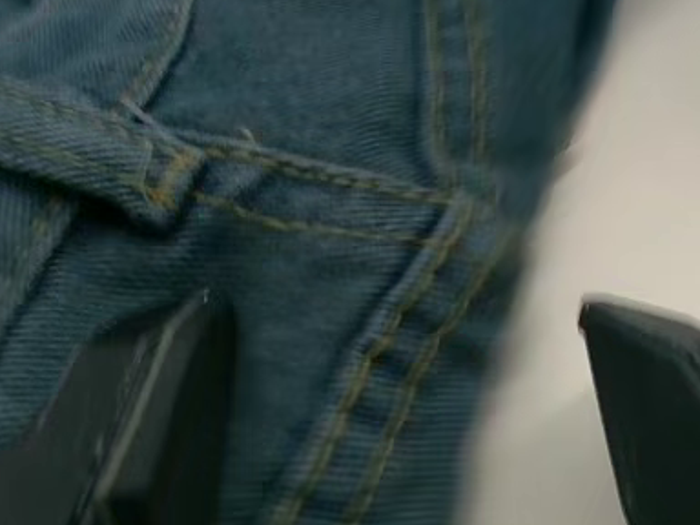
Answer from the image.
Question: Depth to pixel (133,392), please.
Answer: 0.066 meters

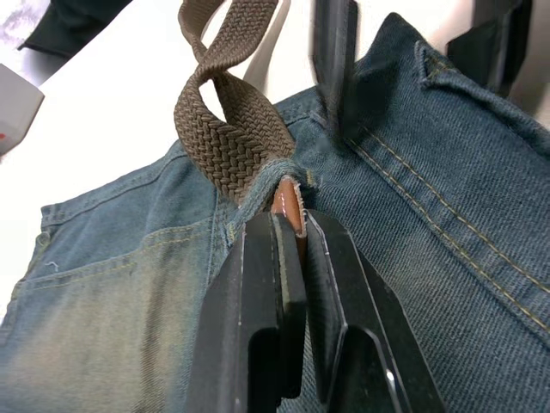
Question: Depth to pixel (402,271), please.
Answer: 0.100 meters

